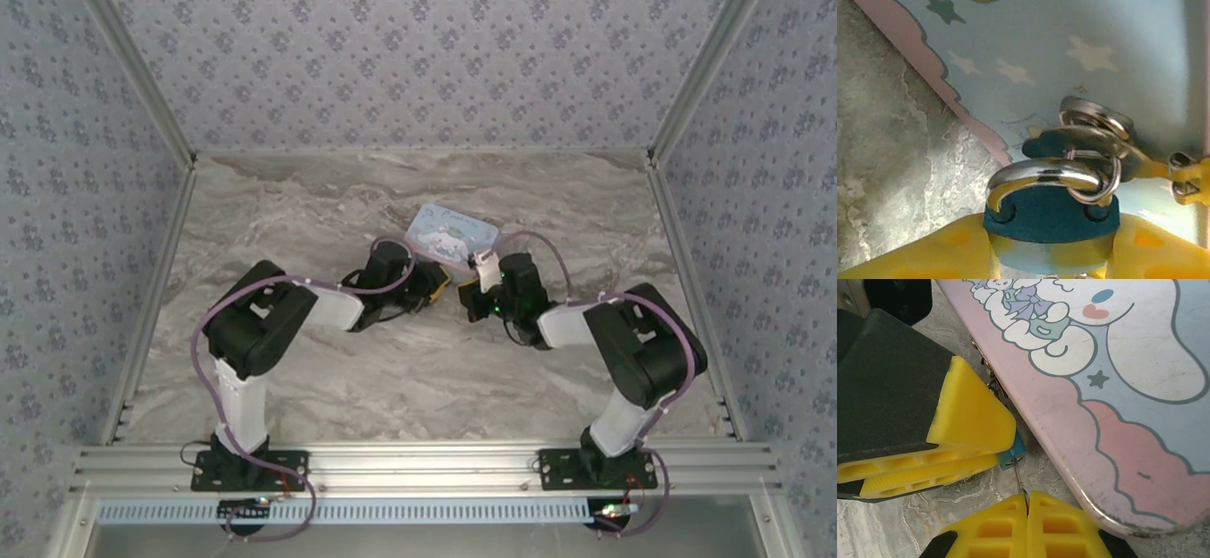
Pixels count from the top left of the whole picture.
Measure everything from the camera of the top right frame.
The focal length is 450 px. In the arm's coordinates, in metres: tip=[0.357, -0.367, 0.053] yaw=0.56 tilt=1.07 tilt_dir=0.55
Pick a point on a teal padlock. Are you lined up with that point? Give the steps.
Teal padlock: pixel (1050, 215)
Where the gripper would land if lowered vertically: (924, 190)
Offset right in the image ≈ -0.004 m
Offset up in the image ≈ 0.013 m (as if seen from straight overhead; perspective puts the point's pixel below the landing spot)
Image right, in the arm's axes = (cos(yaw), sin(yaw)) = (cos(0.56), sin(0.56)) = (0.847, 0.531)
Image up, in the arm's axes = (-sin(yaw), cos(yaw)) = (-0.531, 0.847)
Move = offset right · image right + offset up · image up = -0.004 · (0.847, 0.531) + 0.013 · (-0.531, 0.847) = (-0.010, 0.009) m
Goal = tip + move = (0.357, -0.367) + (-0.010, 0.009) = (0.347, -0.358) m
Distance to move = √((-0.010)² + 0.009²) = 0.013 m
Lined up (within 0.02 m)? 0.013 < 0.02, so yes
